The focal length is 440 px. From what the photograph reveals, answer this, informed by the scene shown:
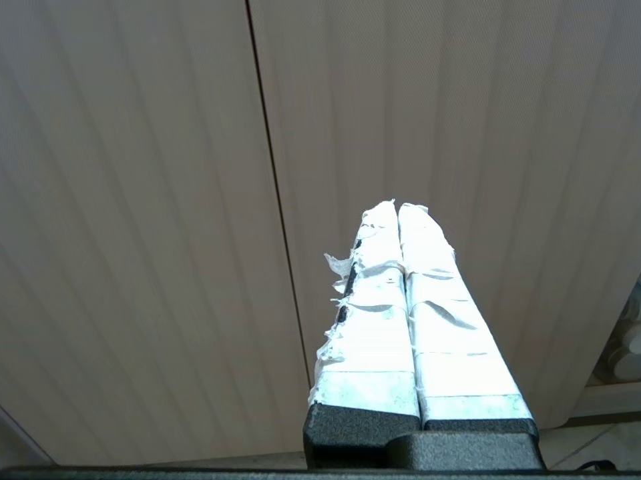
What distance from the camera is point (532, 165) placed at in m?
0.39

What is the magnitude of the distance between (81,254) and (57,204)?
0.06 meters

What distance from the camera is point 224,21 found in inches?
12.52

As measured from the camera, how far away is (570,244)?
450mm

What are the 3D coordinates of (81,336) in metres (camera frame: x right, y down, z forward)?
(-0.278, 0.113, 0.530)

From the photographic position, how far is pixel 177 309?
50.0 cm

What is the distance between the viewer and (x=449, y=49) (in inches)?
12.98

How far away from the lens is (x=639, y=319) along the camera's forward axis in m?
0.63

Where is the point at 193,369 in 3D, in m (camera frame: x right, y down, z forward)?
(-0.161, 0.166, 0.568)

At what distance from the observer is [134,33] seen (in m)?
0.33

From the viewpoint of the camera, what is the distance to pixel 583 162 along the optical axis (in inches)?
15.33

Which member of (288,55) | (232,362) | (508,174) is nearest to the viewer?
(288,55)

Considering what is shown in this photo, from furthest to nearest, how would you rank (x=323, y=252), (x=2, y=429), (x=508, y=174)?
(x=2, y=429)
(x=323, y=252)
(x=508, y=174)

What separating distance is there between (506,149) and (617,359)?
540 mm

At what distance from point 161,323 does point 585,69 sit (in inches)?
19.64

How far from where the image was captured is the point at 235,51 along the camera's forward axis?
0.33 metres

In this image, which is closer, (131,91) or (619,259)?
(131,91)

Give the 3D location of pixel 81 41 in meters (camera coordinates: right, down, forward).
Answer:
(-0.172, -0.144, 0.330)

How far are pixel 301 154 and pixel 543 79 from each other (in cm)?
21.3

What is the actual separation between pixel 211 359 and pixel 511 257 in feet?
1.26

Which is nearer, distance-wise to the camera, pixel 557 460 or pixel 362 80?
pixel 362 80

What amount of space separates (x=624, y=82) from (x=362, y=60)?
22.5cm

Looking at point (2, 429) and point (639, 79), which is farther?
point (2, 429)
